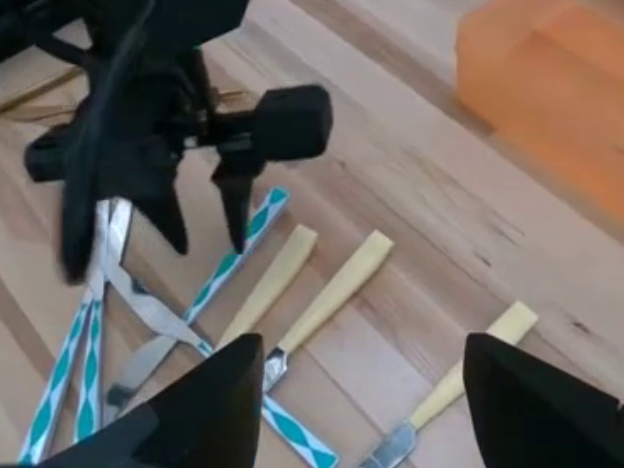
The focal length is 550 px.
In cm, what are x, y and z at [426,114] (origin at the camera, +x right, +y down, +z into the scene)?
(9.5, -9.9, 46.4)

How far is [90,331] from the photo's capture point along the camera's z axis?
1.237ft

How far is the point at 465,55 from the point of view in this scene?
18.53 inches

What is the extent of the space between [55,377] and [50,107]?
25.6 centimetres

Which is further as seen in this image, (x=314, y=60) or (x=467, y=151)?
(x=314, y=60)

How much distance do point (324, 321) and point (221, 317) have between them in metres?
0.072

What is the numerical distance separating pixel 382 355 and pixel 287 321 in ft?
0.224

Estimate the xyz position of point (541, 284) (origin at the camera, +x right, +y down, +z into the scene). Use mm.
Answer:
(159, 35, 378)

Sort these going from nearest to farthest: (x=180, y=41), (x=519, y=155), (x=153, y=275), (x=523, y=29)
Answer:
(x=180, y=41) < (x=153, y=275) < (x=519, y=155) < (x=523, y=29)

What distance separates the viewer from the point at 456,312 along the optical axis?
14.59 inches

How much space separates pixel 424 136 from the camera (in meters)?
0.451

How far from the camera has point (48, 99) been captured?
50.0 centimetres

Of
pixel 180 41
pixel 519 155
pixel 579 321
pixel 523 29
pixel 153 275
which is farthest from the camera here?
pixel 523 29

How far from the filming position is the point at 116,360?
0.368 metres

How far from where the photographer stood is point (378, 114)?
0.467 meters

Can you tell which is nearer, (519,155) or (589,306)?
(589,306)

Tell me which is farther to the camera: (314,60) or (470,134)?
(314,60)

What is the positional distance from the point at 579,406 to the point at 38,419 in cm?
35.7

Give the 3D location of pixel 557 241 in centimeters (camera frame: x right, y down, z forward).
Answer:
(17.6, 0.6, 39.4)

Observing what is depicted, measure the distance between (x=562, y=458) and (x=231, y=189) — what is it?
28.1cm

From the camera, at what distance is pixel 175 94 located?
274 millimetres

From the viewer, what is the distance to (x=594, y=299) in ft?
1.211

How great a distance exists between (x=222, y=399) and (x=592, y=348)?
1.119 ft
